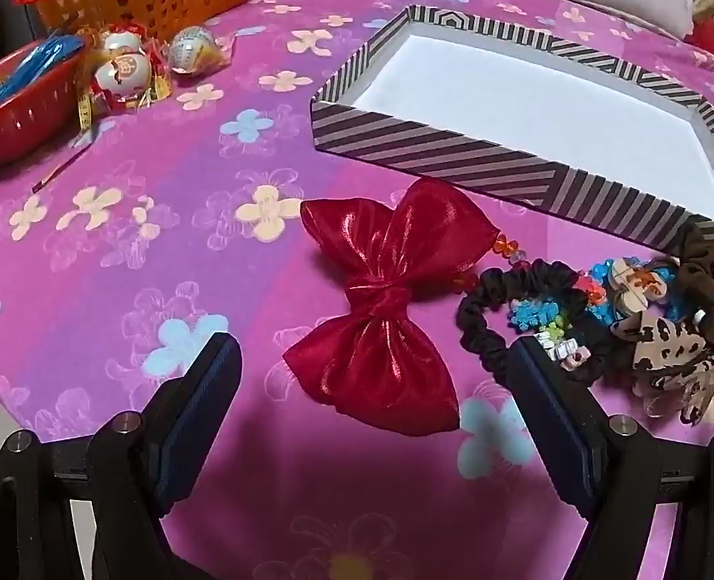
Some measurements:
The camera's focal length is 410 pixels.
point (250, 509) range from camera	0.137 m
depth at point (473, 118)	0.275 m
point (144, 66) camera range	0.275 m
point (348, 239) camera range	0.169 m
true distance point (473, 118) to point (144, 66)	0.275 m
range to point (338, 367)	0.153 m
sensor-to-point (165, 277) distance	0.195 m
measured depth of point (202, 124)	0.272 m
